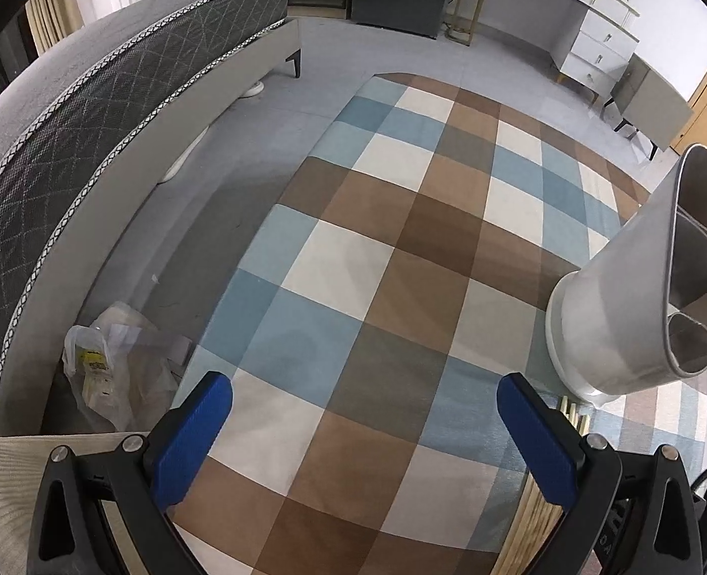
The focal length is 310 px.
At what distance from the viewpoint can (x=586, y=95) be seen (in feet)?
3.981

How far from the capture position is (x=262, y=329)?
203 millimetres

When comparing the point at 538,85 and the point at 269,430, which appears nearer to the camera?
the point at 269,430

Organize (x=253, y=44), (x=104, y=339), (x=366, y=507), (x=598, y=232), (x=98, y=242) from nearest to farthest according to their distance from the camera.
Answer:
(x=366, y=507), (x=598, y=232), (x=104, y=339), (x=98, y=242), (x=253, y=44)

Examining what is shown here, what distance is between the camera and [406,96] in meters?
0.333

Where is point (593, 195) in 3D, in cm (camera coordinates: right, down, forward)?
(29.9, -11.7, 29.1)

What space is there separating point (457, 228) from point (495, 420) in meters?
0.155

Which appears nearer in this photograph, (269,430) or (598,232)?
(269,430)

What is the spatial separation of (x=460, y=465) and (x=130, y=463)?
0.612ft

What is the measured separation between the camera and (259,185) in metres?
0.705

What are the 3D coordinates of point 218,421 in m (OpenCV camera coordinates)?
(-0.048, 0.047, 0.095)

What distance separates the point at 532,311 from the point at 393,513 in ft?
0.600

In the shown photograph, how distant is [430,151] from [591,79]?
1765mm

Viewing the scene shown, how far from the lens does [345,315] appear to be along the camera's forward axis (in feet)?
0.693

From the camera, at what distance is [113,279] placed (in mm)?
577

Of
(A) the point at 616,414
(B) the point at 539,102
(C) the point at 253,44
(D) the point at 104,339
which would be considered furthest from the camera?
(B) the point at 539,102

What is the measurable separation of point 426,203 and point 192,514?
304 mm

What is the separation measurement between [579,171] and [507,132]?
11.3cm

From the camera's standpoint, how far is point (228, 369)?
7.50 inches

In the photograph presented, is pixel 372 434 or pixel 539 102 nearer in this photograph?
pixel 372 434

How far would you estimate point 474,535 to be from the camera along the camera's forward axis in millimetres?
148

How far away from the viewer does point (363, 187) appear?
260 mm

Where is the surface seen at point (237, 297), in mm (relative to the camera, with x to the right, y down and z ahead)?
(-83, 7, 212)
